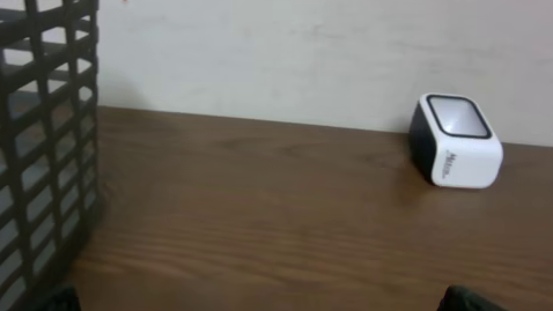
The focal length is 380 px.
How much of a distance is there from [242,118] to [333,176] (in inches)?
8.08

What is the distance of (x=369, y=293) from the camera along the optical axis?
32.5cm

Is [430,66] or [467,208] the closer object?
[467,208]

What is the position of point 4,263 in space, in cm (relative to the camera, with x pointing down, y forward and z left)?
(6.1, 20.3, 15.6)

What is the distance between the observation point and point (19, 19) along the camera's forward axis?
18.0 centimetres

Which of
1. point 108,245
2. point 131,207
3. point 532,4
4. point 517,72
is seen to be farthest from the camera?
point 517,72

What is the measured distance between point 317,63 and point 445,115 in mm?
197

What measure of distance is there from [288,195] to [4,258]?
29.5cm

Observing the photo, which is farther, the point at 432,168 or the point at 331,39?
the point at 331,39

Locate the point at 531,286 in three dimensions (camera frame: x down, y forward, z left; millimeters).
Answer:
(122, 355, -238)

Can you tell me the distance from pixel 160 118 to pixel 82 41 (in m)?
0.351

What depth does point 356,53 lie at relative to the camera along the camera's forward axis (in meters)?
0.577

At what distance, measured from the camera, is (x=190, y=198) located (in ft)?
1.366

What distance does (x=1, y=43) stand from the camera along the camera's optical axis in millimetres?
169

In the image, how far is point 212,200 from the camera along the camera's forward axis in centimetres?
41.7

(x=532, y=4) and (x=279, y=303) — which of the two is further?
(x=532, y=4)

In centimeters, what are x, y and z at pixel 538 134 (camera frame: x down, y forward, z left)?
(-3.4, 65.0, -43.9)

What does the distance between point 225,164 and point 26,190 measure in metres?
0.289

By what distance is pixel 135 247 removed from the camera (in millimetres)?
339

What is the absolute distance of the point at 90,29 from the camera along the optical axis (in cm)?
25.6

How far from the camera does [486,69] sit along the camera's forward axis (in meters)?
0.595

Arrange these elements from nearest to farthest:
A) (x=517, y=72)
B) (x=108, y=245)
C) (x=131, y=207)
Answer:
(x=108, y=245), (x=131, y=207), (x=517, y=72)

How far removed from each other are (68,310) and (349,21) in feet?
1.781
